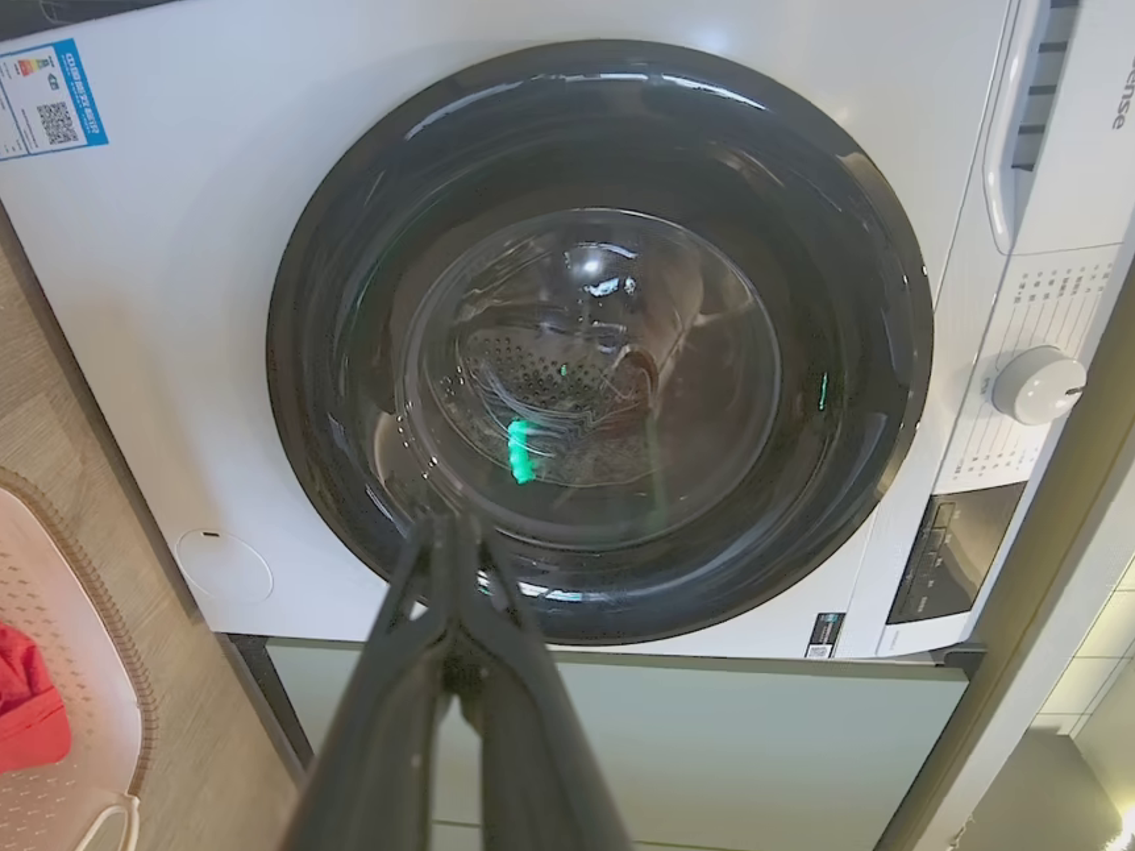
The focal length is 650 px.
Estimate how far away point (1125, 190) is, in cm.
35.9
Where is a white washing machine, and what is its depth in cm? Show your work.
Location: (623, 270)
Endpoints: (62, 326), (1101, 326)
Apparent size = 1101 - 62 = 1039 px
Actual size ~ 78.2 cm
Distance = focal length * actual size / apparent size = 650 * 78.2 / 1039 = 48.9 cm
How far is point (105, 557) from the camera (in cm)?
64.4
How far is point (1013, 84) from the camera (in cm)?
34.0
